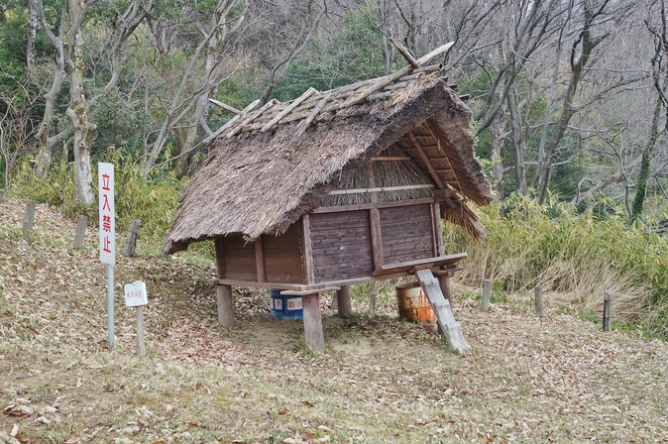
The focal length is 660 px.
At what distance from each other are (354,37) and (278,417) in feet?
61.6

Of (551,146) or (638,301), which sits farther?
(551,146)

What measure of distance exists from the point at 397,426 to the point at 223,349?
3677mm

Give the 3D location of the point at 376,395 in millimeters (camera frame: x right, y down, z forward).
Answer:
(487, 2010, 7590)

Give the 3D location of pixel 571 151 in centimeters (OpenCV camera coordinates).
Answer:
(903, -270, 2498)

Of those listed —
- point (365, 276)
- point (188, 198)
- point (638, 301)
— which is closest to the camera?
point (365, 276)

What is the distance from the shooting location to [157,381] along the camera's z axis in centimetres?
610

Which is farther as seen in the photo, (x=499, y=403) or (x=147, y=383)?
(x=499, y=403)

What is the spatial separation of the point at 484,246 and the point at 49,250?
940 cm

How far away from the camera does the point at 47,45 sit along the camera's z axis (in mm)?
20312

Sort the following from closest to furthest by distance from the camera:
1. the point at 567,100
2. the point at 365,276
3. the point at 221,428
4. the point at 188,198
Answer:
1. the point at 221,428
2. the point at 365,276
3. the point at 188,198
4. the point at 567,100

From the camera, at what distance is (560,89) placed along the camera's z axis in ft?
87.3

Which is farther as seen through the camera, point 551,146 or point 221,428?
point 551,146

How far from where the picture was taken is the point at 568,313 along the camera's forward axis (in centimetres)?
1365

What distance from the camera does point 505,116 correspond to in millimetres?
23422

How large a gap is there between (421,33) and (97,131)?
10.6 meters

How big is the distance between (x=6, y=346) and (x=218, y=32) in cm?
1555

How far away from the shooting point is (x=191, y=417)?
5391mm

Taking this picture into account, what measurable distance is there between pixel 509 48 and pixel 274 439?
1680cm

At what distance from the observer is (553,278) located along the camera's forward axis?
48.4ft

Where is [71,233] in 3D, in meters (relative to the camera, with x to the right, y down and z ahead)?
(-5.36, 0.23, 13.42)

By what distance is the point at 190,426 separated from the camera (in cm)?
525

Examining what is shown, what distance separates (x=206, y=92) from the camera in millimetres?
20094
